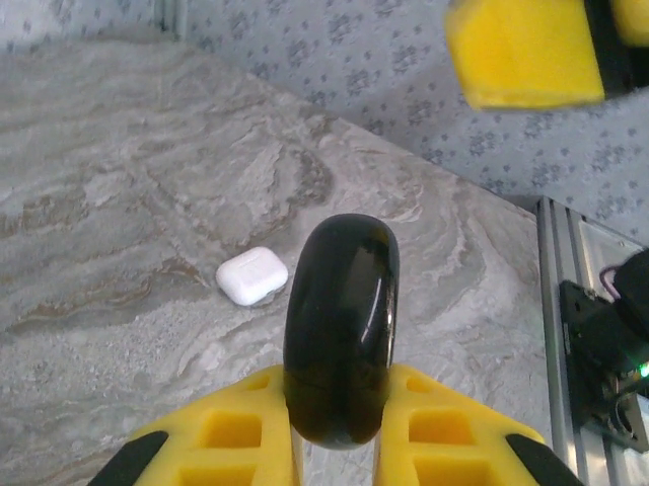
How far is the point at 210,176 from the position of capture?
439 millimetres

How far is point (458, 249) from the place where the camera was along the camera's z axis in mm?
488

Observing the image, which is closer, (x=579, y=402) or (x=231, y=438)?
(x=231, y=438)

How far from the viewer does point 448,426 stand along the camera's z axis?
6.9 centimetres

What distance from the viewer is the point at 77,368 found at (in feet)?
0.869

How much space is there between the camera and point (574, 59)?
0.114m

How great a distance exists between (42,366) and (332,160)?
1.280 feet

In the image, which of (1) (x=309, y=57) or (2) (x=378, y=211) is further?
(1) (x=309, y=57)

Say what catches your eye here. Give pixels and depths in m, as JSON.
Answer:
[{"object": "white charging case", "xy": [251, 276], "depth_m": 0.337}]

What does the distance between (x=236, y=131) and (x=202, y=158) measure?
0.081m

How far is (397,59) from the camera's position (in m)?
0.588

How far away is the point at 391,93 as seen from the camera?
0.620 meters

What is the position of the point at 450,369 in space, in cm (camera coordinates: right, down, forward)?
(11.7, 11.5, 36.2)

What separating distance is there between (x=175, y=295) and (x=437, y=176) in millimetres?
424

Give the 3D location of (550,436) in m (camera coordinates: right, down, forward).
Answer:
(0.199, 0.170, 0.344)

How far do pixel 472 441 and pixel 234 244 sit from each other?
33.8 cm

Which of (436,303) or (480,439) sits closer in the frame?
(480,439)

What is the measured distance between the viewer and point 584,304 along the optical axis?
46.4 centimetres
